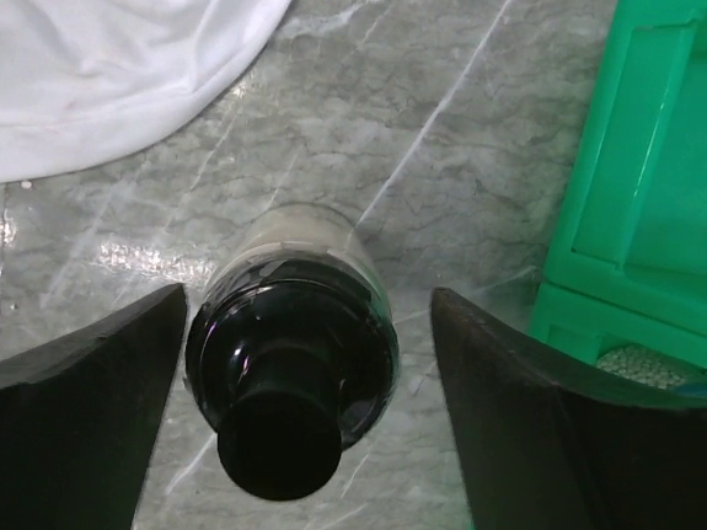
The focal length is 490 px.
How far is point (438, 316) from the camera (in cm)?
13.6
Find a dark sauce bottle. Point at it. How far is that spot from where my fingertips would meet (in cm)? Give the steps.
Where the fingertips would meet: at (305, 298), depth ≈ 14.9 cm
Dark sauce bottle: at (293, 344), depth ≈ 11.1 cm
Ahead = object depth − fingertip depth = 11.1 − 14.9 = -3.8 cm
Right of the fingertips ≈ -0.1 cm
Down from the fingertips ≈ 0.6 cm
Distance = √(ahead² + right² + down²) = √((-3.8)² + (-0.1)² + 0.6²) = 3.8 cm
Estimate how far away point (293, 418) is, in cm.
9.2
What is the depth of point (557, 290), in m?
0.204
